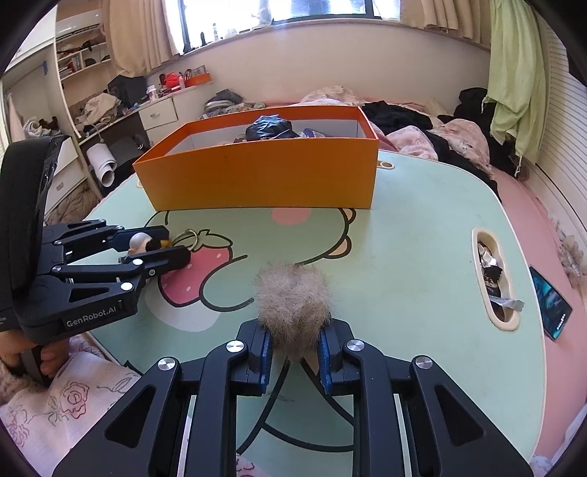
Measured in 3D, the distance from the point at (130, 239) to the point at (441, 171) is 35 centimeters.
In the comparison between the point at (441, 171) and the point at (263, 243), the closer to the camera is the point at (263, 243).
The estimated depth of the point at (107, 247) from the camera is 14 centimeters.
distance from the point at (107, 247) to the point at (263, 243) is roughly 14 centimeters
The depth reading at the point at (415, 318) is 12 centimeters.
